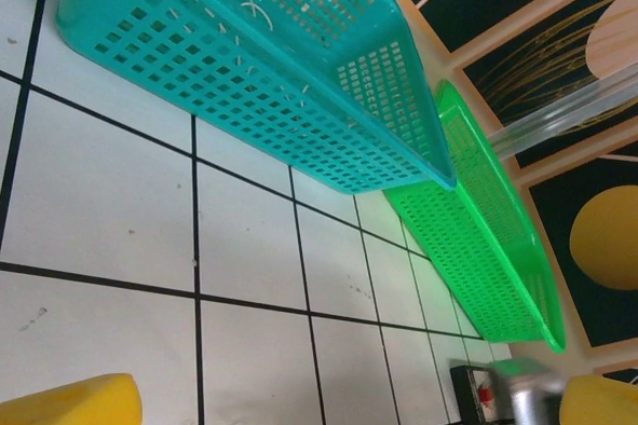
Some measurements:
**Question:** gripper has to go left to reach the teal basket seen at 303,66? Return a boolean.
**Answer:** true

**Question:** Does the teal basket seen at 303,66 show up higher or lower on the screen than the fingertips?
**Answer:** The teal basket seen at 303,66 is higher in the camera image.

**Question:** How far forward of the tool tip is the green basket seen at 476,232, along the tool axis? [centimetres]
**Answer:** Around 37.4 cm forward.

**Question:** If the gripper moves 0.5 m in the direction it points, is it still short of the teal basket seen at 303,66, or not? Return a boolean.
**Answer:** false

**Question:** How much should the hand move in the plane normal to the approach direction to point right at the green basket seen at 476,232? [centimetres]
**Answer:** Shift 14.9 cm to the right and 13.6 cm down.

